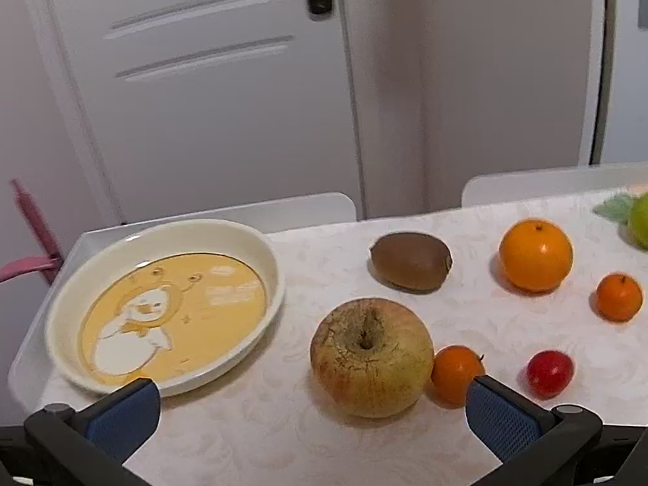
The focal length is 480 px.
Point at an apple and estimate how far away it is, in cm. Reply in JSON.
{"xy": [370, 354], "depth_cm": 27.6}
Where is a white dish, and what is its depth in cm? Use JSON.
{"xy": [87, 299], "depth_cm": 39.7}
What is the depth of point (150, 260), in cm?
44.0
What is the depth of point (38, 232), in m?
0.536
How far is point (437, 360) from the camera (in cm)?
29.7
